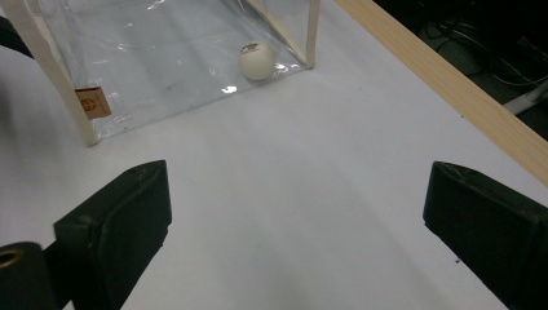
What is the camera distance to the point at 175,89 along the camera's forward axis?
293mm

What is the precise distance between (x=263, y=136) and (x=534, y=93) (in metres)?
1.537

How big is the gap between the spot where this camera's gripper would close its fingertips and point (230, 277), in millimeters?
128

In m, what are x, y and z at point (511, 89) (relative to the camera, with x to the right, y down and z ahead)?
(1.120, -0.306, 1.314)

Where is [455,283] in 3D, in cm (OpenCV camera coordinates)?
(14.2, 10.1, 21.7)

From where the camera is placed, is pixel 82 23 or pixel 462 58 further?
pixel 462 58

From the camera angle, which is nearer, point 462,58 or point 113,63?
point 113,63

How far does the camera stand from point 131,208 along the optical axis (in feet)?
0.221

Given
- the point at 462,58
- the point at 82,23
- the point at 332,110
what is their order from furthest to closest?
the point at 462,58 > the point at 82,23 > the point at 332,110

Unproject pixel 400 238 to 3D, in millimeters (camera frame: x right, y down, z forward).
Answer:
(105, 70, 232)

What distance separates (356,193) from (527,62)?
1.761m

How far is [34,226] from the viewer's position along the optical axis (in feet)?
0.675

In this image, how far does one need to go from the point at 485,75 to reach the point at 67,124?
1679 mm

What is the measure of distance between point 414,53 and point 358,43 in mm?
94

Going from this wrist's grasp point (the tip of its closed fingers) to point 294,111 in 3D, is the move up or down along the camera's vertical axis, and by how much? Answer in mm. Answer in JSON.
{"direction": "up", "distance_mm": 51}

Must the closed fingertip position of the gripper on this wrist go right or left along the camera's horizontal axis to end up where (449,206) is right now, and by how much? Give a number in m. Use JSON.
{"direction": "right", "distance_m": 0.042}

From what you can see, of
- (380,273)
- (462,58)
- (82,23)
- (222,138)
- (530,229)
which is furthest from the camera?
(462,58)

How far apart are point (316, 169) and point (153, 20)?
279 mm

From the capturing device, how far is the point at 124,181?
0.245 feet

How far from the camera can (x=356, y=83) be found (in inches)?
12.92

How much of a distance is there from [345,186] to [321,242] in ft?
0.188

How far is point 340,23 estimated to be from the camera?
15.54 inches

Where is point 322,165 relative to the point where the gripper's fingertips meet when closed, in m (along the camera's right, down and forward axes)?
(0.037, 0.004, 0.150)

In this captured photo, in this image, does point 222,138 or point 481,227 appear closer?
point 481,227

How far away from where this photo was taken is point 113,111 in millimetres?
269

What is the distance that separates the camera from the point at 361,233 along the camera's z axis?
0.231 metres

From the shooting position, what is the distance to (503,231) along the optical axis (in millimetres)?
66
